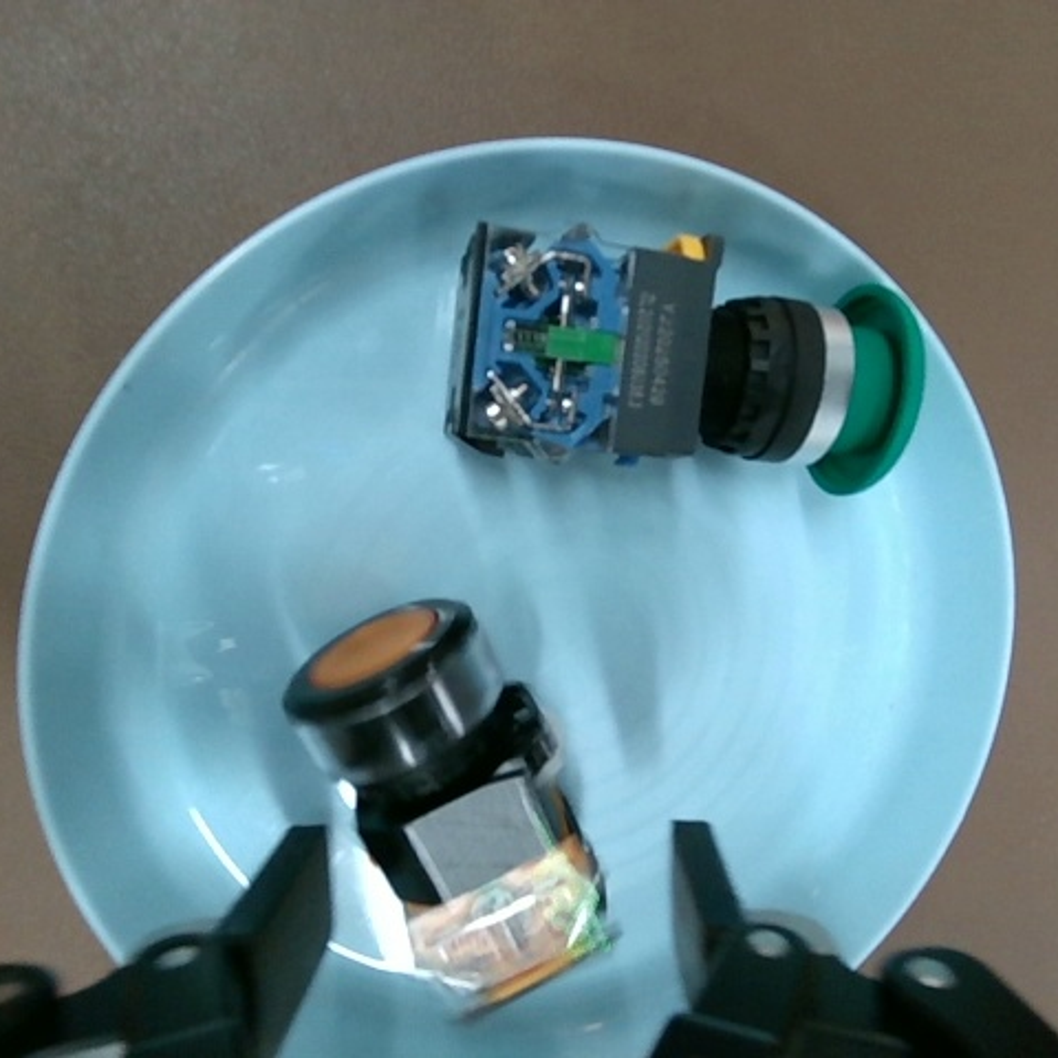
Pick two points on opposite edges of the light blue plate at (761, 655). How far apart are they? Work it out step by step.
Physical span ≈ 18.0 cm
Edges: (26, 604), (1011, 591)
Span in pixels = √((1011 - 26)² + (604 - 591)²) = 985 px
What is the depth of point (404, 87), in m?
0.150
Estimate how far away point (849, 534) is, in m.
0.183
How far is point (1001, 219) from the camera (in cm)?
18.2
